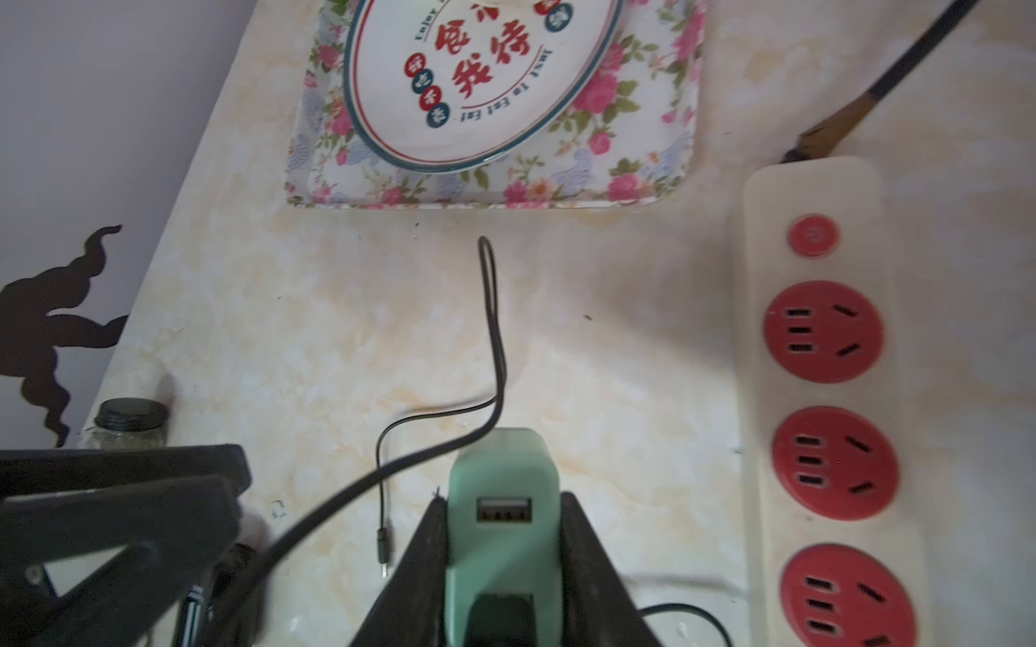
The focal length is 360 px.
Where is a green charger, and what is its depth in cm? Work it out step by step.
Position in the image: (505, 490)
Opposite edges: (448, 537), (559, 537)
Span in the image = 559 − 448 = 111 px
Physical span ≈ 2.5 cm
Depth = focal length × physical span ÷ span in the image = 360 × 2.5 ÷ 111 = 8.1 cm
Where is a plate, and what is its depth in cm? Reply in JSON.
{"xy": [462, 75], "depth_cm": 25.3}
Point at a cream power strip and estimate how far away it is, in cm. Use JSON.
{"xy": [832, 529], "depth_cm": 13.1}
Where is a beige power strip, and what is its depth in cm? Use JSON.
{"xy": [832, 187], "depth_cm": 14.7}
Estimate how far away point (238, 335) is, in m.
0.314
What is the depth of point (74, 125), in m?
0.353
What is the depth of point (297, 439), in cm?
27.1
